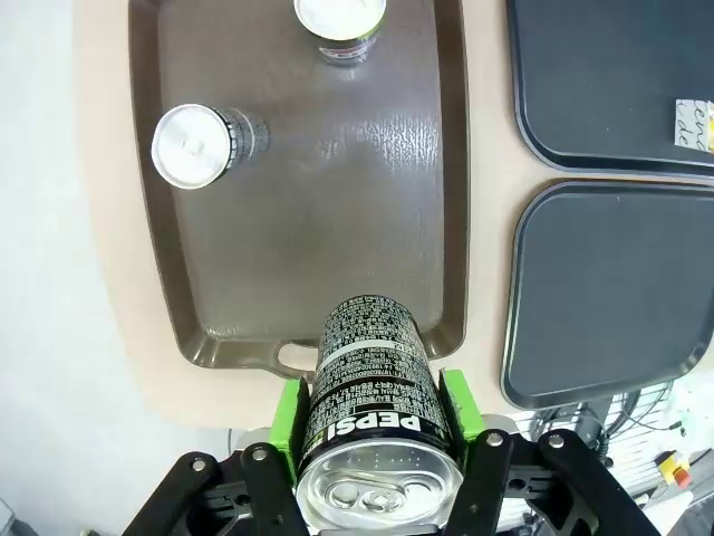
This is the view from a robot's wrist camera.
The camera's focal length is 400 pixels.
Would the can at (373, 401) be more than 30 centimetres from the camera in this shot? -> No
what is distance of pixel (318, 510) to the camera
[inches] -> 3.9 inches or so.
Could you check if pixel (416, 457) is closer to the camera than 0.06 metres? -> No
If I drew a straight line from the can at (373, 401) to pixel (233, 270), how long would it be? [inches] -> Approximately 11.6 inches.
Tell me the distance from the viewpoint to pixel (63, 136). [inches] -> The camera is 12.8 inches from pixel (63, 136).
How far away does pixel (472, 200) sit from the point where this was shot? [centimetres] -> Close to 35.4 centimetres.
